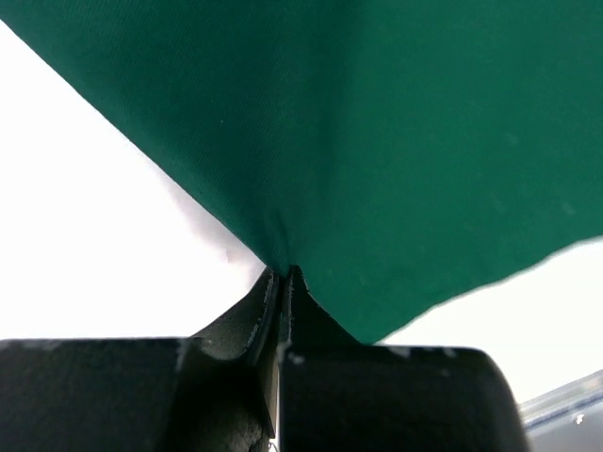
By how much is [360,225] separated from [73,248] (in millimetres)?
122

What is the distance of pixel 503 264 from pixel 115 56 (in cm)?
21.2

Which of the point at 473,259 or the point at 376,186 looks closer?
the point at 376,186

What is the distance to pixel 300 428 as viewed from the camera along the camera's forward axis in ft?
0.09

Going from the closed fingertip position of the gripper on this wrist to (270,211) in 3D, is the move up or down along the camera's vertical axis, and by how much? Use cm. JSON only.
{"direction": "up", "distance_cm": 2.5}

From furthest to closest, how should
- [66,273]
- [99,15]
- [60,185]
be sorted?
[66,273] → [60,185] → [99,15]

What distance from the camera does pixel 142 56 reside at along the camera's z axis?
114 mm

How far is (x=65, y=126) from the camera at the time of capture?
0.12 metres

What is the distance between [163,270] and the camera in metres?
0.16

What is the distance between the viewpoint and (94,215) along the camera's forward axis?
0.14 metres

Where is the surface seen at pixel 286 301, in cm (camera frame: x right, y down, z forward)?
(-0.3, 2.0, 10.1)

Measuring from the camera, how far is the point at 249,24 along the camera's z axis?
115 millimetres

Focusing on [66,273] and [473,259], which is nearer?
[66,273]

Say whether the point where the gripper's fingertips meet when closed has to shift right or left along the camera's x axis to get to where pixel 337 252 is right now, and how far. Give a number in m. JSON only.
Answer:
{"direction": "right", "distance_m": 0.024}

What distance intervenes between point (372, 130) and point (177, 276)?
105 millimetres

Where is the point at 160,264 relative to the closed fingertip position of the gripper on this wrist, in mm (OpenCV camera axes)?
(-54, -2, 8)

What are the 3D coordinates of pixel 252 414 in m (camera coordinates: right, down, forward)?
(-0.007, 0.031, 0.061)

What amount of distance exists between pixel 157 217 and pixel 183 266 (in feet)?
0.09

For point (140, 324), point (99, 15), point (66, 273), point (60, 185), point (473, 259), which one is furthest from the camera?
point (473, 259)

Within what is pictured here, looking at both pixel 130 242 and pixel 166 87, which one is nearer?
pixel 166 87

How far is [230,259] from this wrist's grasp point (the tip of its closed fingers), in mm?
31

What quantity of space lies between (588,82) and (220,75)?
0.16m

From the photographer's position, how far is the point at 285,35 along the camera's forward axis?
0.12 m

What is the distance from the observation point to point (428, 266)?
19.9cm

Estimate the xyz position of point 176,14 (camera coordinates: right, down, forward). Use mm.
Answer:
(-36, -64, 109)

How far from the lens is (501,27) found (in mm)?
137

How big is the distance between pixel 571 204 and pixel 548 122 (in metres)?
0.05
